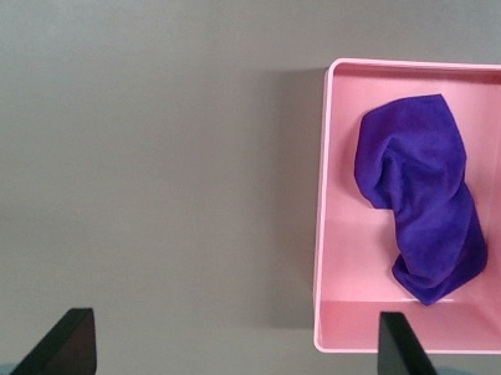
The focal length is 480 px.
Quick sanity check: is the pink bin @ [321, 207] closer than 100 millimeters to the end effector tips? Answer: No
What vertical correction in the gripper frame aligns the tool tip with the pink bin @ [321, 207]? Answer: Down: 45 millimeters
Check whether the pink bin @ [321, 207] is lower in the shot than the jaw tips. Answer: No
